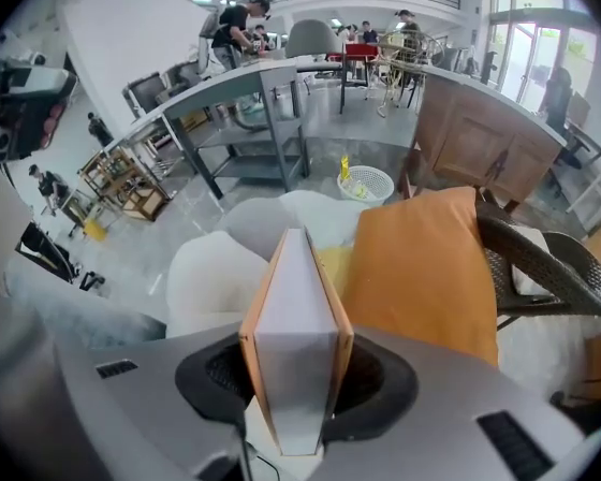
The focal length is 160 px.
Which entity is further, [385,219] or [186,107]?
[186,107]

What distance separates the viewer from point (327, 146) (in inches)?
40.85

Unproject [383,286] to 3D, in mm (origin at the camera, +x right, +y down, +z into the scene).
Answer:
(198, 109, 355)

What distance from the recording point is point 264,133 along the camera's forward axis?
33.29 inches

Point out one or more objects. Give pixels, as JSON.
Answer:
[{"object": "book", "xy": [291, 326]}, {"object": "white waste basket", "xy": [365, 184]}]

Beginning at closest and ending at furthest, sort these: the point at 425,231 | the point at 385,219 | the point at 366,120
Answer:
the point at 425,231 < the point at 385,219 < the point at 366,120

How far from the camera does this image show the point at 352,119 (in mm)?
1153

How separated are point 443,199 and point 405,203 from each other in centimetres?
12.2

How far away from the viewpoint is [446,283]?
0.25m

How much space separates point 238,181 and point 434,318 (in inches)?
61.80

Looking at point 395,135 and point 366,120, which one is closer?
point 395,135

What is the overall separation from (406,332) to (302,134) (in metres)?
1.18

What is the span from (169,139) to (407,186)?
3.01 metres

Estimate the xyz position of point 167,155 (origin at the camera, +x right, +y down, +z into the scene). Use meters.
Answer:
(-1.676, -1.082, 1.581)

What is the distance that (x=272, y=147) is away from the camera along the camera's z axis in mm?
1149

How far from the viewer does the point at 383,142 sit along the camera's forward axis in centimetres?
88.7

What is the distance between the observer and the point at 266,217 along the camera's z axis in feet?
1.74

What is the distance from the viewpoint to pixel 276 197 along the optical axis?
1210mm
